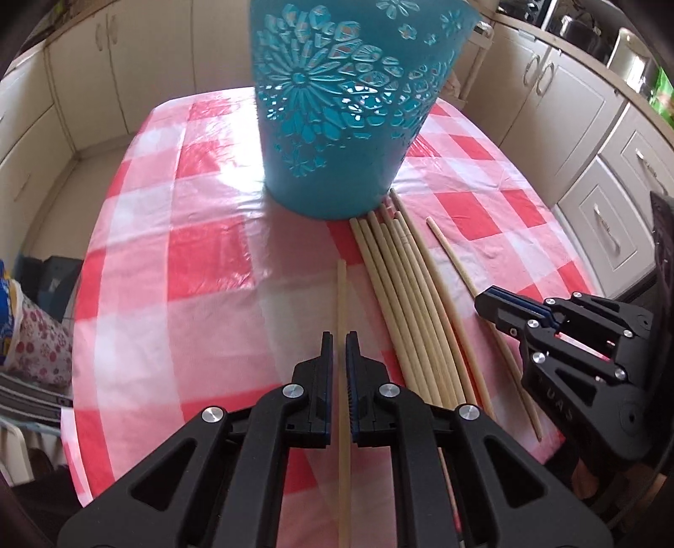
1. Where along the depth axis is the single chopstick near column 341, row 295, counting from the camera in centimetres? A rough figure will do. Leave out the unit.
15
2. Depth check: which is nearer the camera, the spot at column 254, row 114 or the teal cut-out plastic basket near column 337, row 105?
teal cut-out plastic basket near column 337, row 105
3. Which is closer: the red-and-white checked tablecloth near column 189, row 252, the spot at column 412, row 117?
spot at column 412, row 117
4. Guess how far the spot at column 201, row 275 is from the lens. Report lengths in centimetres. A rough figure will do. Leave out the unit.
14
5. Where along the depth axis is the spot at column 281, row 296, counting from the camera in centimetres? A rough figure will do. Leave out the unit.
14
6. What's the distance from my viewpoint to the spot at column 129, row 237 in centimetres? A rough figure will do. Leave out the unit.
14
